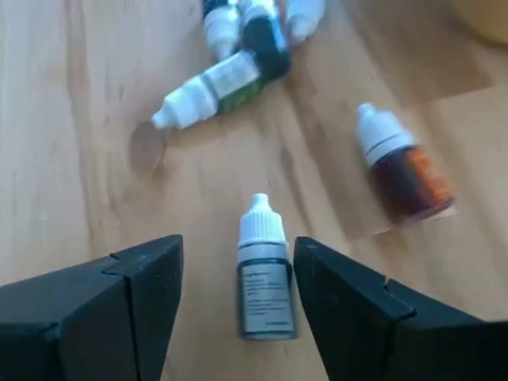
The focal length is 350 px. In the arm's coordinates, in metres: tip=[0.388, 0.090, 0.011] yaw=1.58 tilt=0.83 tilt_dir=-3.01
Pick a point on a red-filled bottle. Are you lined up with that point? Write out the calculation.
Red-filled bottle: at (412, 185)
Where the gripper would land if it went straight down: (244, 255)
Gap right in the picture ≈ 0.058 m
Gap up in the picture ≈ 0.022 m
Picture right, in the arm's axes = (cos(yaw), sin(yaw)) = (cos(1.58), sin(1.58)) = (-0.009, 1.000)
Picture up, in the arm's axes = (-sin(yaw), cos(yaw)) = (-1.000, -0.009)
Move = gap right · picture right + gap up · picture up = 0.058 · (-0.009, 1.000) + 0.022 · (-1.000, -0.009) = (-0.023, 0.058) m
Target = tip + move = (0.388, 0.090) + (-0.023, 0.058) = (0.365, 0.148) m
Distance to move = √((-0.023)² + 0.058²) = 0.062 m
Lined up (within 0.02 m)? 0.062 ≥ 0.02, so no
